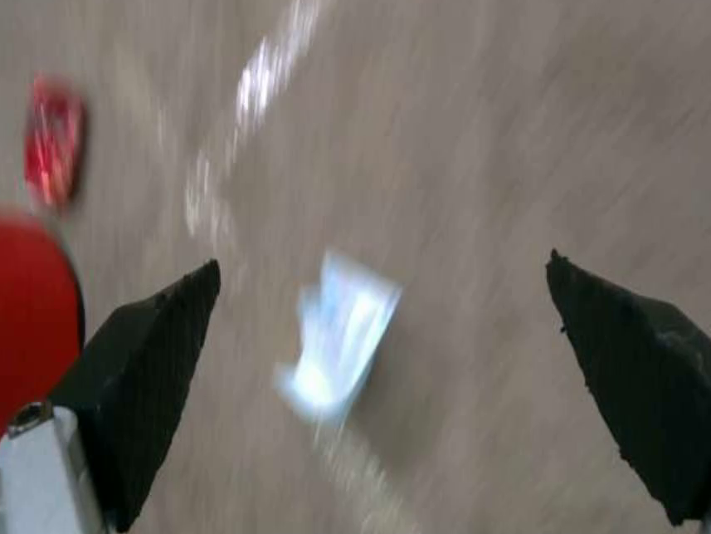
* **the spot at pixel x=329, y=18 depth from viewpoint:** 38.8 cm
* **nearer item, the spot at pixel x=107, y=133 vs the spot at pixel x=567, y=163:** The spot at pixel x=567, y=163
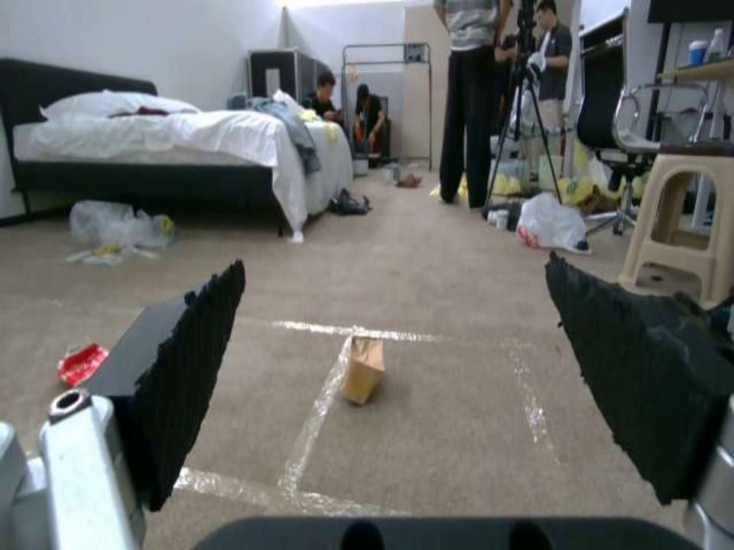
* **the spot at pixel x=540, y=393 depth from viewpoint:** 96.5 cm
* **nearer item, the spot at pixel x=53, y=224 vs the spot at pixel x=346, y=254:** The spot at pixel x=346, y=254
